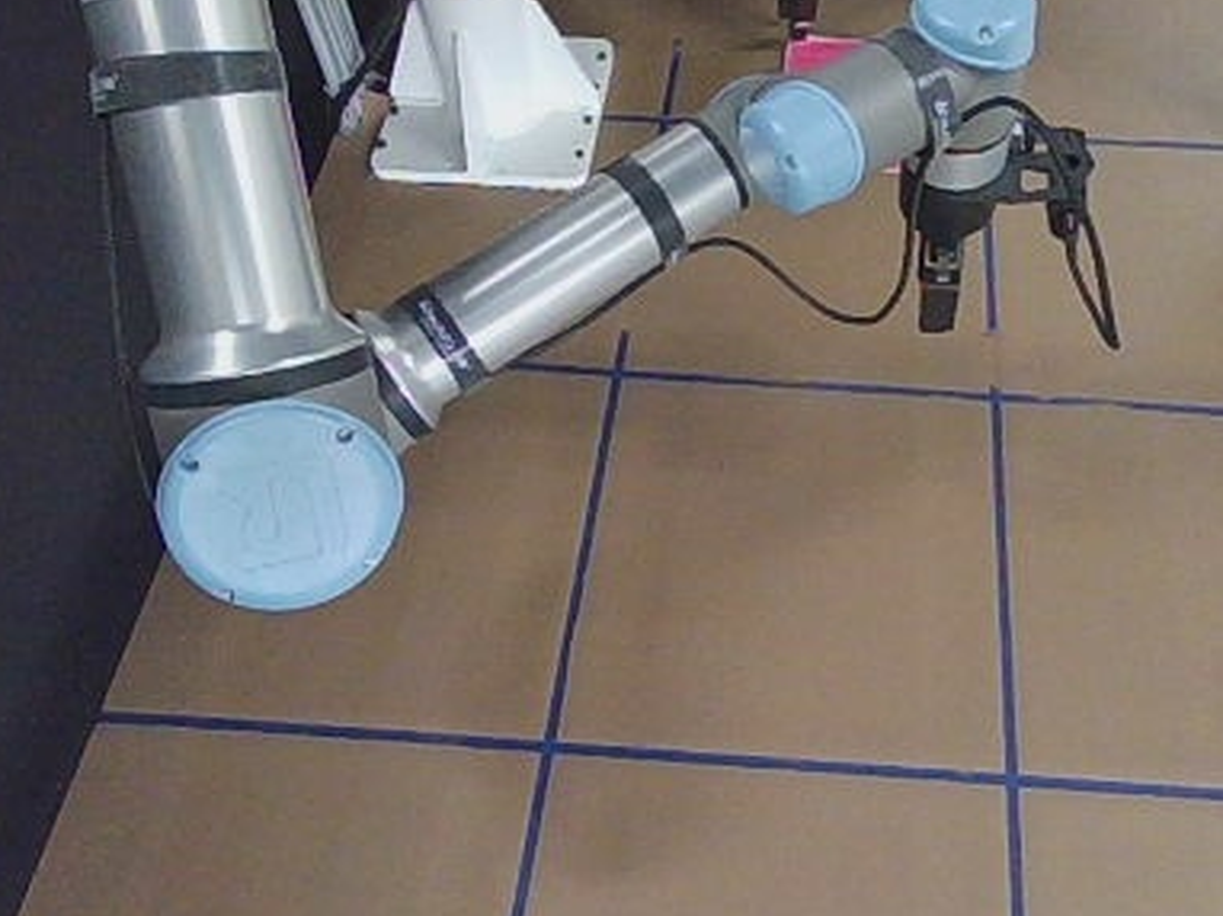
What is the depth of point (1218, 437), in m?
1.207
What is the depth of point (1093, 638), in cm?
108.2
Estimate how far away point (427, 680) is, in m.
1.058
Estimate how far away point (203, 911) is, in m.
0.947
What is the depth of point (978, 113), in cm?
74.8
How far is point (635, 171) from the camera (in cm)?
80.6
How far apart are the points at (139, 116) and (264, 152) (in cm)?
5.7
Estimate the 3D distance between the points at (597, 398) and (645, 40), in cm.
59.0
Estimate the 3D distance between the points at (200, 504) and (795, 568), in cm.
62.4
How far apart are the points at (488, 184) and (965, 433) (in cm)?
64.2
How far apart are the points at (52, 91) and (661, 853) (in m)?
0.831
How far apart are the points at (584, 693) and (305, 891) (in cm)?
26.9
